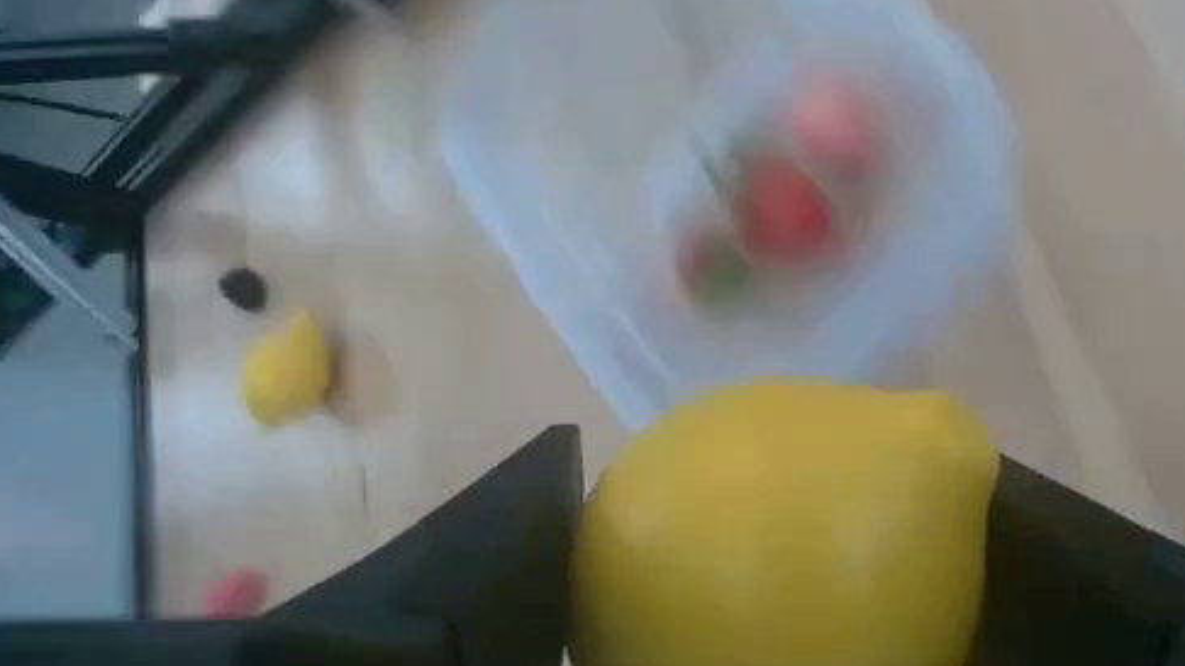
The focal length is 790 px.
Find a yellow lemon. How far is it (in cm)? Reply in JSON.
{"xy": [781, 550], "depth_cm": 7.7}
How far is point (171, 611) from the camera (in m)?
0.489
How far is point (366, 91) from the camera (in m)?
0.465
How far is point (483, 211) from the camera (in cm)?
38.9
